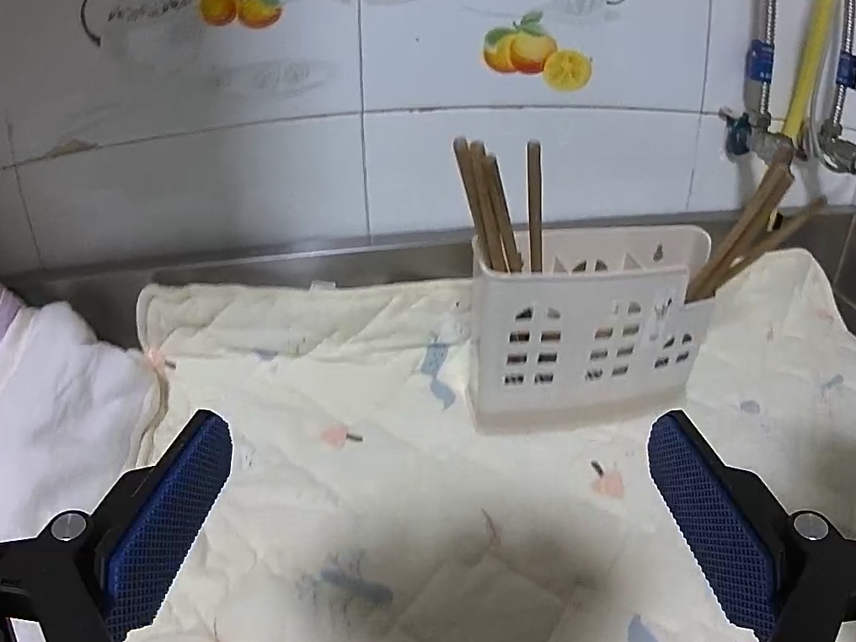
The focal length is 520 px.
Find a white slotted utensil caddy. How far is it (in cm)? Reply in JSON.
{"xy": [591, 334], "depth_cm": 35.7}
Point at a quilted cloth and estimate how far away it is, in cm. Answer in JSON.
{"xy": [394, 578], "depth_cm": 27.9}
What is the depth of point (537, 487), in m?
0.345
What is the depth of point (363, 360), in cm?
44.8
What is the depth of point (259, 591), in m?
0.262
